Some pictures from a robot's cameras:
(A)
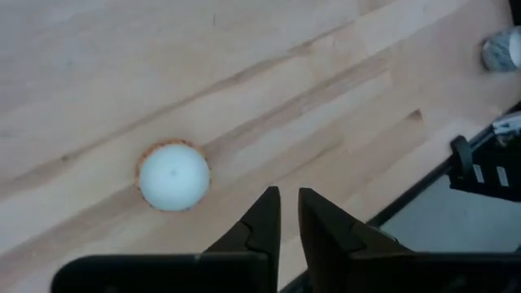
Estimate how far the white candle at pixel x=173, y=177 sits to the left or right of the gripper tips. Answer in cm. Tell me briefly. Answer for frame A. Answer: 8.3 cm left, more or less.
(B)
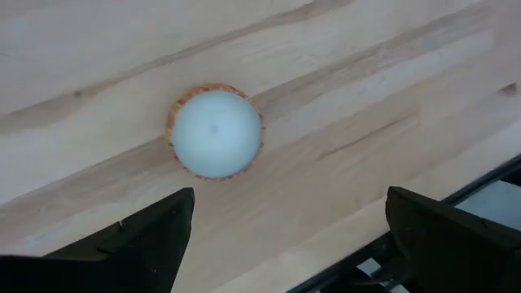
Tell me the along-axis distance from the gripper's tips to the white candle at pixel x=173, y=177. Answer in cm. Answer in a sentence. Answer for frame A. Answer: I'd say 9.6 cm.
